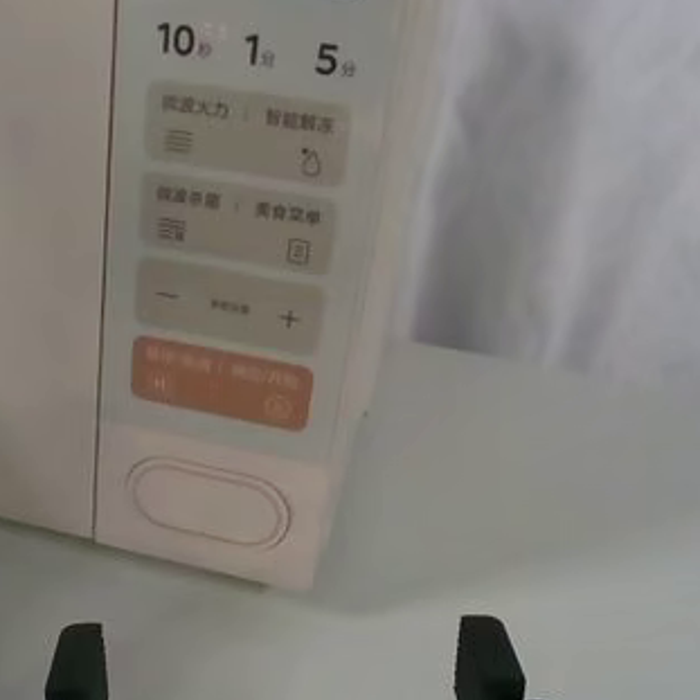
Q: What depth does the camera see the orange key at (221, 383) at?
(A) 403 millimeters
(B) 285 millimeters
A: (B)
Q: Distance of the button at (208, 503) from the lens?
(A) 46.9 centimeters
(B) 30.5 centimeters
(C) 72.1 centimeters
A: (B)
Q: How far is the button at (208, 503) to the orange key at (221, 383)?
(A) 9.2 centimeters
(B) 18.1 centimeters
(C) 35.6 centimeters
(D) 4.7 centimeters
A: (D)
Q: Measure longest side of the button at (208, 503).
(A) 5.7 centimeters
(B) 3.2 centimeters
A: (A)
